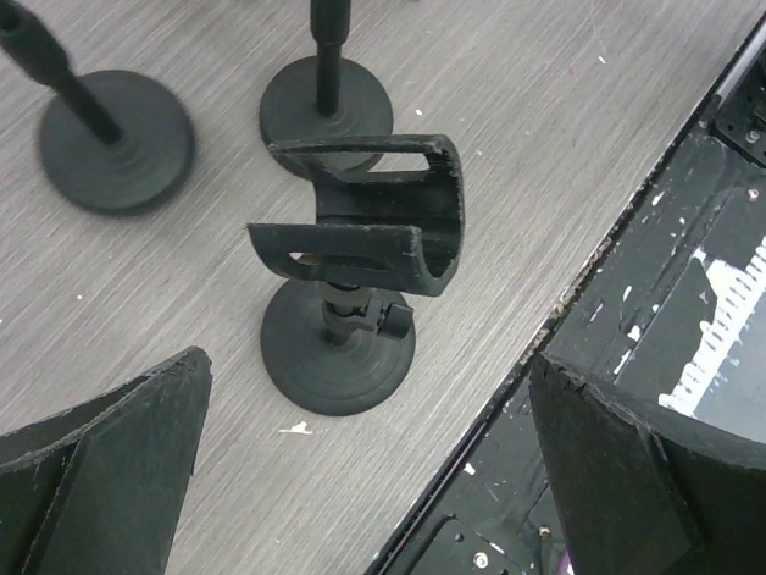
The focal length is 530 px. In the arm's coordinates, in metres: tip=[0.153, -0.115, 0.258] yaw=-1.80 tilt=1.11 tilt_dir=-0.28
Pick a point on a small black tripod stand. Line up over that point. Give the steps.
Small black tripod stand: pixel (115, 128)
Spot straight below the gripper: (340, 396)
Error right in the image ≈ -0.168 m
Error up in the image ≈ 0.186 m
Image right, in the arm's axes = (cos(yaw), sin(yaw)) = (cos(-1.80), sin(-1.80)) = (-0.227, -0.974)
Image up, in the arm's axes = (-sin(yaw), cos(yaw)) = (0.974, -0.227)
Move = error right · image right + error up · image up = -0.168 · (-0.227, -0.974) + 0.186 · (0.974, -0.227) = (0.219, 0.121) m
Target = tip + move = (0.153, -0.115) + (0.219, 0.121) = (0.372, 0.006) m
Length of the move = √(0.219² + 0.121²) = 0.250 m
Lined up already (within 0.02 m)? 0.250 ≥ 0.02, so no
